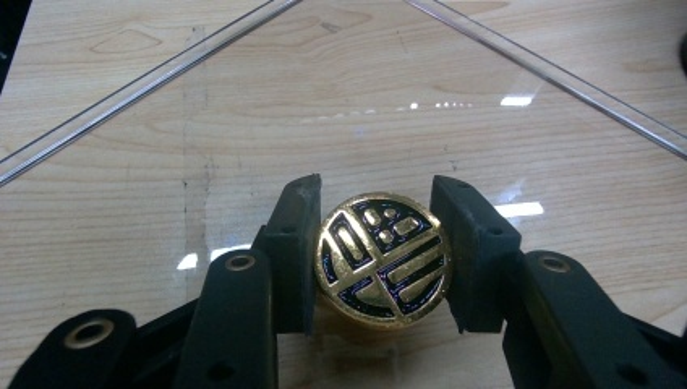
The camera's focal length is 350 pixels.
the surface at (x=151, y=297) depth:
10.9 cm.
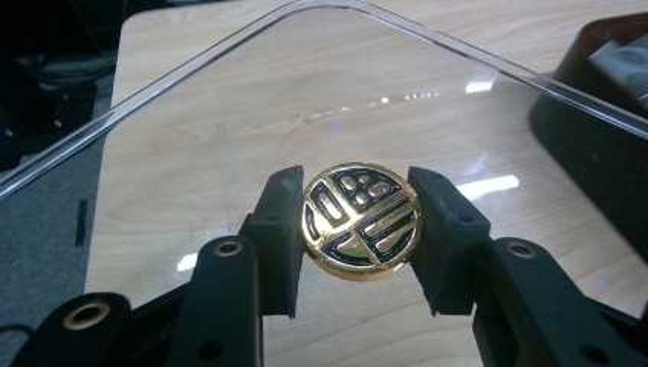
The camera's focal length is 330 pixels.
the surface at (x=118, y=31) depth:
125.8 cm.
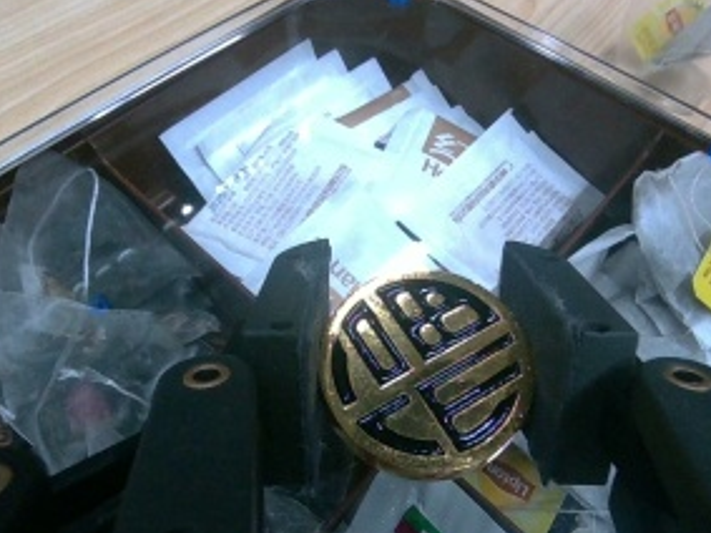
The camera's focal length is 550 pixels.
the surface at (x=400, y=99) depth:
21.5 cm.
